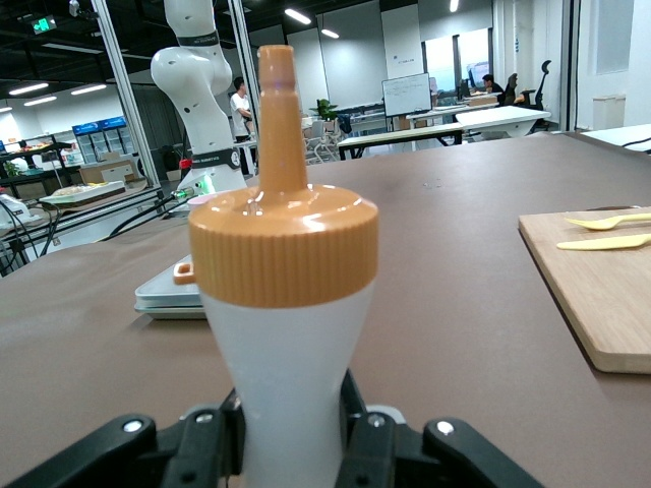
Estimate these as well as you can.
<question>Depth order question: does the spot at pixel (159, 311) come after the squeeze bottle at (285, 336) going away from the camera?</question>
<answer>yep</answer>
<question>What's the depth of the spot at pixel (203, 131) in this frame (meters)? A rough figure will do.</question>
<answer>It's 1.01 m away.</answer>
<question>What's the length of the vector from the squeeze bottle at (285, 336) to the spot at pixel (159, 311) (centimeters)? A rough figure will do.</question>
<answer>Roughly 39 cm in a straight line.</answer>
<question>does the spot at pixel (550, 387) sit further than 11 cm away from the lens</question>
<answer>yep</answer>
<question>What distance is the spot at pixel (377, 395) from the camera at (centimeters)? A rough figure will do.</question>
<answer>I'd say 28 cm.</answer>
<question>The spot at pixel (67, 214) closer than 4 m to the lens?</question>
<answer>yep</answer>
